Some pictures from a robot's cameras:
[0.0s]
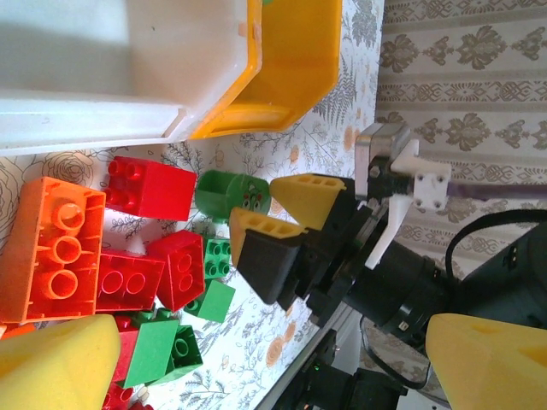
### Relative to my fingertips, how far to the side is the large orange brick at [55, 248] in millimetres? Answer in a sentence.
My estimate is 103 mm left.

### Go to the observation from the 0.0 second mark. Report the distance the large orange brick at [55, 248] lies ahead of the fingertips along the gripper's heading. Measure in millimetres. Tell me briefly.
57 mm from the fingertips.

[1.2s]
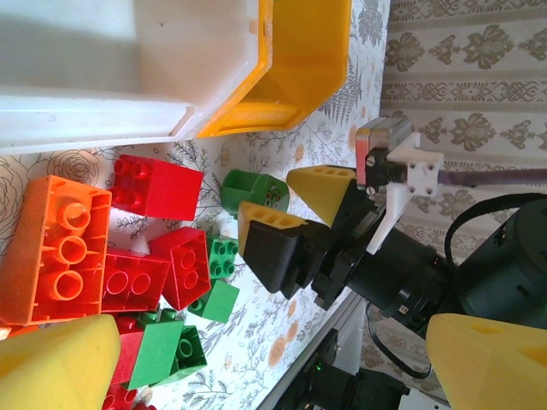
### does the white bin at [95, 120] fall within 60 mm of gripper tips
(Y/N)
N

